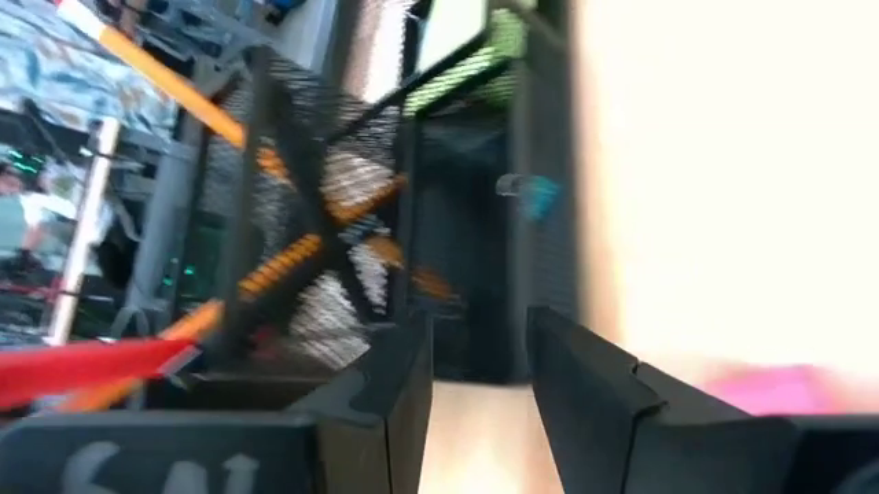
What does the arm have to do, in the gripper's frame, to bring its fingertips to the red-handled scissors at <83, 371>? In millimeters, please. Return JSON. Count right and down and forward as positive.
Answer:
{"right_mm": -108, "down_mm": 16, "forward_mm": 4}
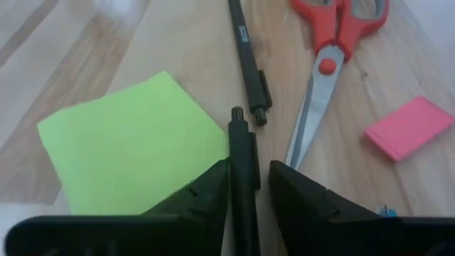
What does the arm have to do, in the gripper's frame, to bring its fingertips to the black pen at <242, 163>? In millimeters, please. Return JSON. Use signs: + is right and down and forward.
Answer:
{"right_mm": -4, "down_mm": -3, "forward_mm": -1}
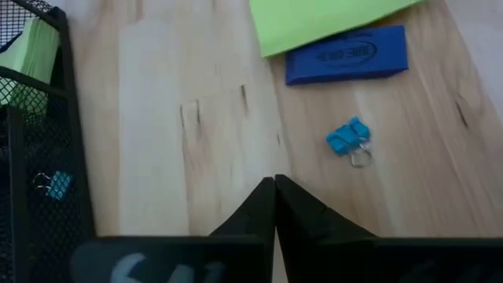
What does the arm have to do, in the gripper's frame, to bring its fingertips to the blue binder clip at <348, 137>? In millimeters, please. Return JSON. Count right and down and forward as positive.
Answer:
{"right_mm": 27, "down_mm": -24, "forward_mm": -3}
